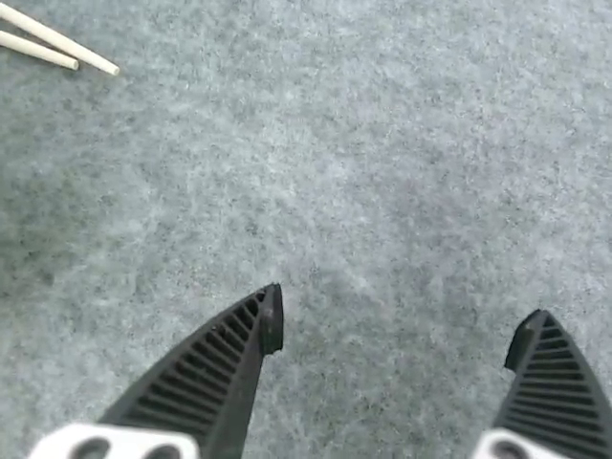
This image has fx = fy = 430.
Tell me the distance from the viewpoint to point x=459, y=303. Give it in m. 0.179 meters.
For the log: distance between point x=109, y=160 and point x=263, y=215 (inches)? About 2.5 inches, straight-line.
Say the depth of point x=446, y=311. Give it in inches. It's 7.0 inches away.
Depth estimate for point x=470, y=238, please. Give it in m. The camera is 0.190 meters from point x=470, y=238.
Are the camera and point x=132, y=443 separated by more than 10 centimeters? No.
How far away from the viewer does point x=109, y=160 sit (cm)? The camera is 17.1 centimeters from point x=109, y=160.
